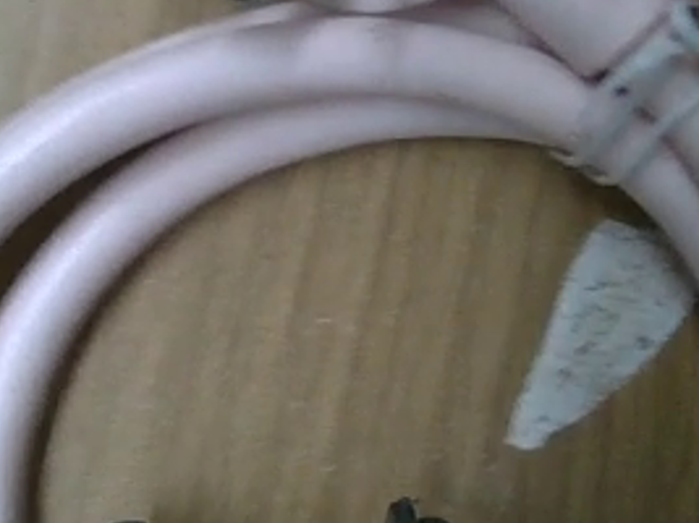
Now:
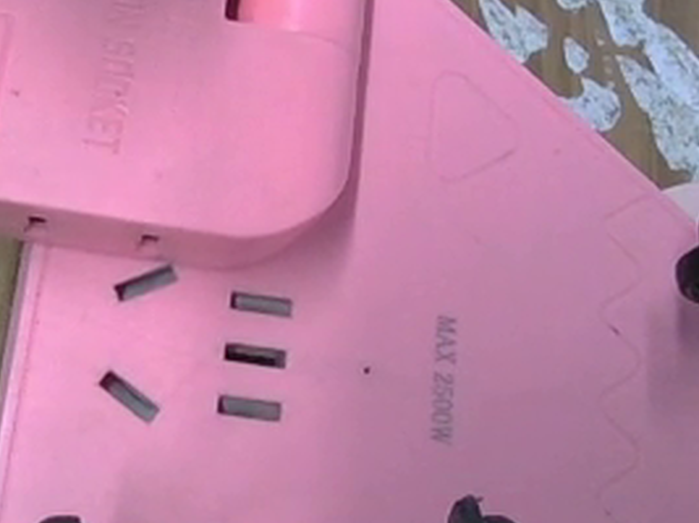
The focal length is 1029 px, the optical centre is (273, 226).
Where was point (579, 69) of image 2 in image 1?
out of view
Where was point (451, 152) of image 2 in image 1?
out of view
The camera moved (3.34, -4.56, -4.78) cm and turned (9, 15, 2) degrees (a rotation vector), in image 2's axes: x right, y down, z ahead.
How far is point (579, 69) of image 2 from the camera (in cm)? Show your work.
In image 1: out of view, so can't triangulate
Depth ~ 21.8 cm
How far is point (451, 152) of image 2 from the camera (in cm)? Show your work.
In image 1: out of view, so can't triangulate
Depth ~ 13.0 cm
